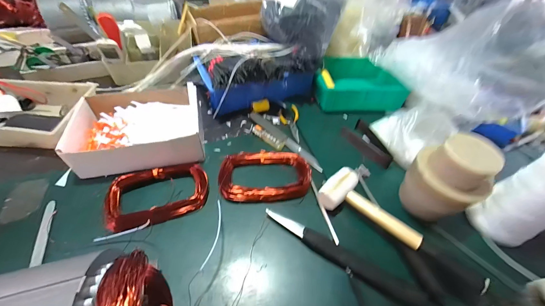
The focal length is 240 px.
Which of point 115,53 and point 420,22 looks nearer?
point 115,53

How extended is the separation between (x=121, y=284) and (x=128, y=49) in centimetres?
67.4

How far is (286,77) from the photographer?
2.089 ft

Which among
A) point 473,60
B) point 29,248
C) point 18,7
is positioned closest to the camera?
point 29,248

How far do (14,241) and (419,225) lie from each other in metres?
0.683

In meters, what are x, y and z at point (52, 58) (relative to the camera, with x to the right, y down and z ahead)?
(-0.637, -0.275, 0.690)

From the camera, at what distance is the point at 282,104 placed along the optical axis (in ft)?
2.166

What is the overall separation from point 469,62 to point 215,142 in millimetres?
523

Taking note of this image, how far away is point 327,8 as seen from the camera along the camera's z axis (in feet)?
2.025

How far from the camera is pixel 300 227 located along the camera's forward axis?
40.7cm

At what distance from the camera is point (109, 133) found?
0.493 metres

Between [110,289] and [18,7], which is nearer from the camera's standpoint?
[110,289]

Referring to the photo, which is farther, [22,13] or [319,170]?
[22,13]

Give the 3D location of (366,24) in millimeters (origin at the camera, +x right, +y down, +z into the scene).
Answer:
(285, -388, 722)

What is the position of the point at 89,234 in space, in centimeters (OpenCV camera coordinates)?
(-31.1, 13.9, 40.5)

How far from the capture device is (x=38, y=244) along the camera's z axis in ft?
1.245

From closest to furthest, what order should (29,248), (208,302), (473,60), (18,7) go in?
1. (208,302)
2. (29,248)
3. (473,60)
4. (18,7)

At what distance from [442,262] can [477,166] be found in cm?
15.4

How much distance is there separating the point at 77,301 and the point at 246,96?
0.538 meters

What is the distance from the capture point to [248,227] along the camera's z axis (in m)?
0.416

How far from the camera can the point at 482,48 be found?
0.413m

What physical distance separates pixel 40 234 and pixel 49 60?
0.542 metres

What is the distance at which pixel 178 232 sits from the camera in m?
0.407
